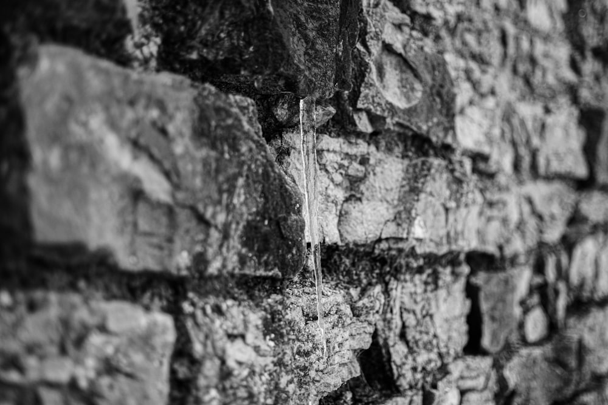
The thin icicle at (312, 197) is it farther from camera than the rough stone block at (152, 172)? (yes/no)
yes
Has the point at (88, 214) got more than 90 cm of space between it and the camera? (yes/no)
no
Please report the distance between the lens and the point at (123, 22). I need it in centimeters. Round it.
65 cm
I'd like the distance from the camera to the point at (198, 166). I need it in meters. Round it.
0.68 m
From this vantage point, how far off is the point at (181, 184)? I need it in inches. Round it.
26 in
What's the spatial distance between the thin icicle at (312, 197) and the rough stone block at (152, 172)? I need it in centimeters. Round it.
23 cm
